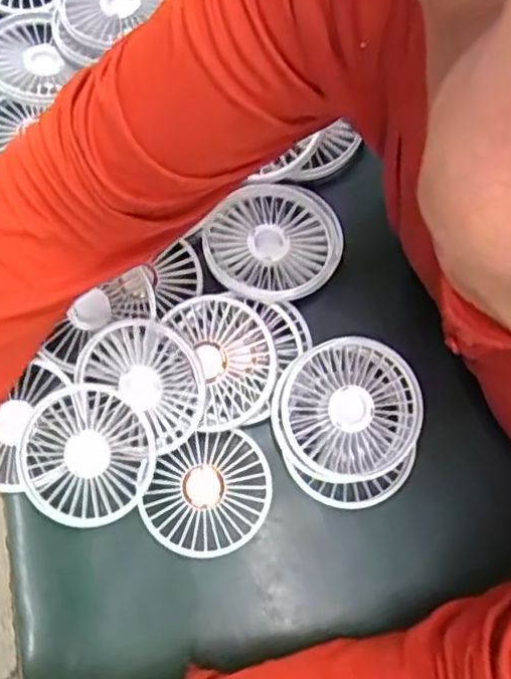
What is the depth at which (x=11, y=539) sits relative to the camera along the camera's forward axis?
41.7cm

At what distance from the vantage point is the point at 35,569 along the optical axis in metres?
0.413

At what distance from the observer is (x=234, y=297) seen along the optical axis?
44.1 cm

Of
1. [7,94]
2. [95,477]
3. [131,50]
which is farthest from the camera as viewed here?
[7,94]

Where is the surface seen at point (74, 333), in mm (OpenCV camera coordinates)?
(-121, -3, 435)

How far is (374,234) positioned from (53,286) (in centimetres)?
26.4

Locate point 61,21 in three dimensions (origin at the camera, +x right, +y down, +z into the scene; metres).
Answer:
(-0.141, -0.231, 0.482)

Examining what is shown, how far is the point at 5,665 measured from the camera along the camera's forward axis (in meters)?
0.398

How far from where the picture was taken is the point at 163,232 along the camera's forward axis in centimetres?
36.8

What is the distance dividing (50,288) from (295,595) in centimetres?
24.7

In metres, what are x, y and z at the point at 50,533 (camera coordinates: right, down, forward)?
(-0.134, 0.128, 0.420)

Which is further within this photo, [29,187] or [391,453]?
[391,453]

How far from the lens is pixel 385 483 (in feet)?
1.412

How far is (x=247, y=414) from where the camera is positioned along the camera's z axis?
41.9 cm

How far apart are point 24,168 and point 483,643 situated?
32.9 cm

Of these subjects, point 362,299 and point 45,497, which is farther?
point 362,299

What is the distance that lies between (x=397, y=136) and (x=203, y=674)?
31.0cm

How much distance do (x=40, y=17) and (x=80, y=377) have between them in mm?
281

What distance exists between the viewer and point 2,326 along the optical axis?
35.1cm

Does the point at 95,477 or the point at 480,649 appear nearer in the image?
the point at 480,649

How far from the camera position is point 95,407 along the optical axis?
1.391 ft

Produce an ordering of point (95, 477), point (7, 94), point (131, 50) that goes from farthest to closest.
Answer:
point (7, 94) → point (95, 477) → point (131, 50)

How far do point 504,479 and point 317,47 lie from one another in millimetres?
318
